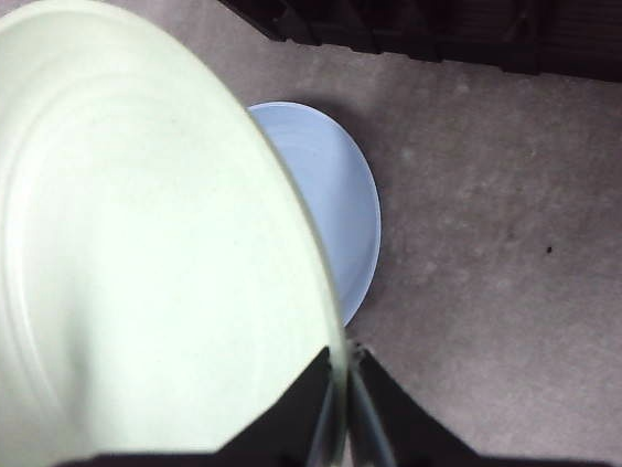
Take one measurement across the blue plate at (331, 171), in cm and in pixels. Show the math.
True span ≈ 14.5 cm
Opposite edges: (293, 103), (371, 277)
Span in the image = √((371 - 293)² + (277 - 103)²) = 191 px
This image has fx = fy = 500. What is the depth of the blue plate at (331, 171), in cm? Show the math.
Depth = focal length × true span / span in the image = 500 × 14.5 / 191 = 38.0 cm
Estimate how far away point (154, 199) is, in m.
0.161
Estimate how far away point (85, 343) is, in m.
0.191
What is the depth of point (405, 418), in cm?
9.3
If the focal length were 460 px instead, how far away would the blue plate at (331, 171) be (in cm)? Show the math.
Depth = focal length × true span / span in the image = 460 × 14.5 / 191 = 34.9 cm
